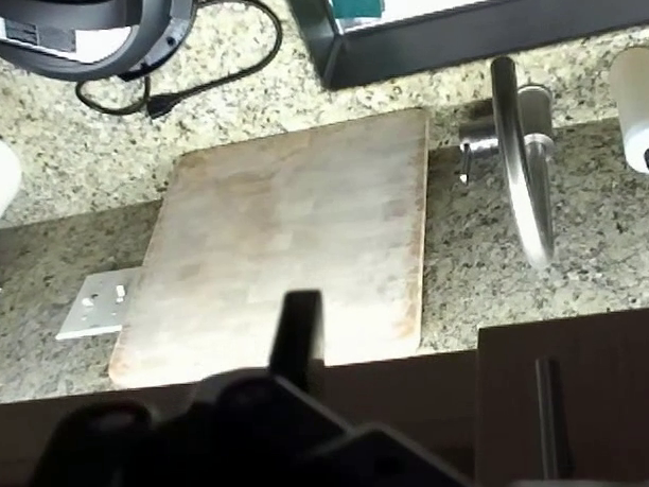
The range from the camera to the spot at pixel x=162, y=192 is 1.242 m.
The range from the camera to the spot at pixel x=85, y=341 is 1.061 m.
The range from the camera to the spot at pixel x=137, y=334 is 0.967 m.
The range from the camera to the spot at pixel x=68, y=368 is 1.033 m.
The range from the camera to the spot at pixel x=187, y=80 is 1.089 m.
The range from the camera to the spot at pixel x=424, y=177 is 0.973 m.
